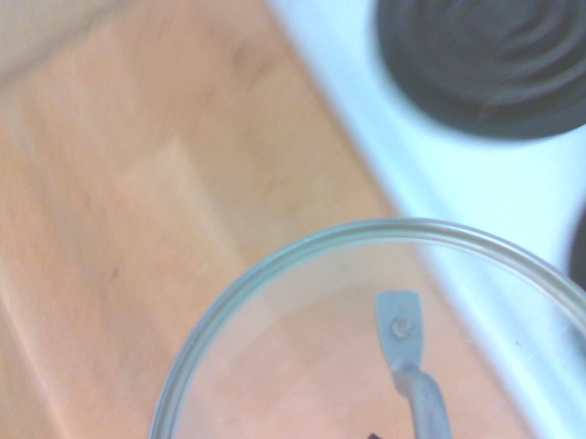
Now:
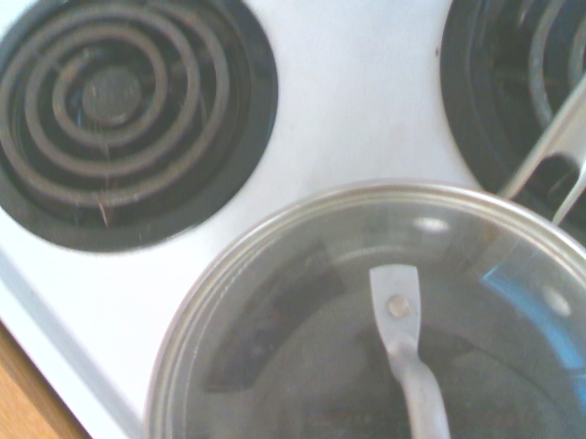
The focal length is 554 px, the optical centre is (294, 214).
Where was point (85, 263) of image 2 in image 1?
[458, 150]
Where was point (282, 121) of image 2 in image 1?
out of view
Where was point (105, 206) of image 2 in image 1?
[488, 103]
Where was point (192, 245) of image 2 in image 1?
[557, 150]
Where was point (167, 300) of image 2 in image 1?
[530, 191]
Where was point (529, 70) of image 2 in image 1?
out of view
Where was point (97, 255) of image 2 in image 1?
[469, 145]
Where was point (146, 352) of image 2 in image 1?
[508, 229]
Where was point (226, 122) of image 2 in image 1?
out of view
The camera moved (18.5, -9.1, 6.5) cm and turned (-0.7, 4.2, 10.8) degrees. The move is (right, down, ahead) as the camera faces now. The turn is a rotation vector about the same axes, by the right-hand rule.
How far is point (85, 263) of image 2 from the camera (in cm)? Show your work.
In image 1: (458, 150)
Lens distortion: small
Corrected for the turn = (458, 150) rotated by (0.7, -4.2, -10.8) degrees = (400, 119)
Shift in x = 400 − 85 = 315 px
Pixels from centre = 400 − 294 = 106 px
Depth = (focal length × move right − pixels from centre × move ahead) ÷ shift = (554 × 18.5 − 106 × 6.5) ÷ 315 = (10249 − 689) ÷ 315 = 9560 ÷ 315 = 30.3 cm
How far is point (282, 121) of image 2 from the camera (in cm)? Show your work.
In image 1: out of view, so can't triangulate
Depth ≈ 31.0 cm
